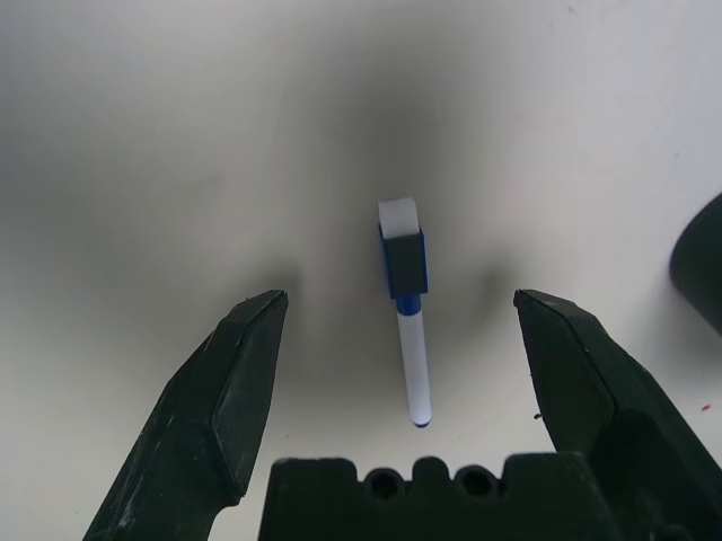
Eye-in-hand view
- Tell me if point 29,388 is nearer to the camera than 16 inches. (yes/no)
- Yes
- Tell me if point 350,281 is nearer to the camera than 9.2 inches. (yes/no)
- Yes
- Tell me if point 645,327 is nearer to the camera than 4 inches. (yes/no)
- No
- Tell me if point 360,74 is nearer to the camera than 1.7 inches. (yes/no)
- No
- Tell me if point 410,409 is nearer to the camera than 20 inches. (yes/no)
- Yes
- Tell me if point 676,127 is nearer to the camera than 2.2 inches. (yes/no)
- No
